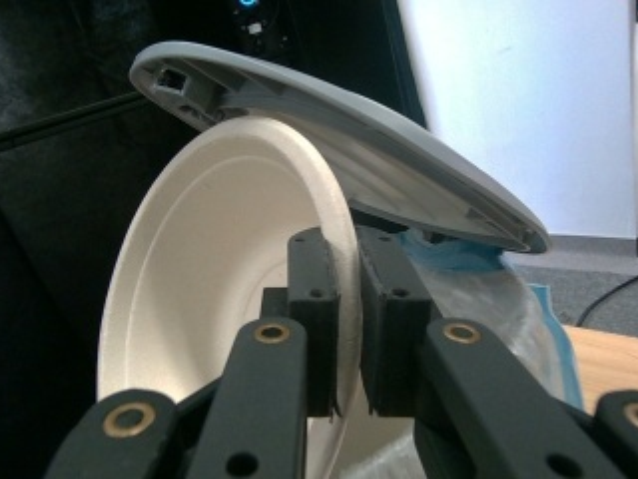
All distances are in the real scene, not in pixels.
* **d(the spot at pixel column 391, row 72, the spot at pixel column 14, row 292):** 50 in
* **d(the spot at pixel column 523, row 26, the spot at pixel column 134, row 68):** 67 in
* **d(the spot at pixel column 52, row 286, the spot at pixel column 106, row 150):** 15 in
* **distance from camera to the spot at pixel column 541, row 262:** 71 in
* **more remote of the spot at pixel column 391, row 72 and the spot at pixel column 14, row 292:** The spot at pixel column 391, row 72
* **the spot at pixel column 134, row 68 vs the spot at pixel column 106, row 150 farther:** The spot at pixel column 106, row 150
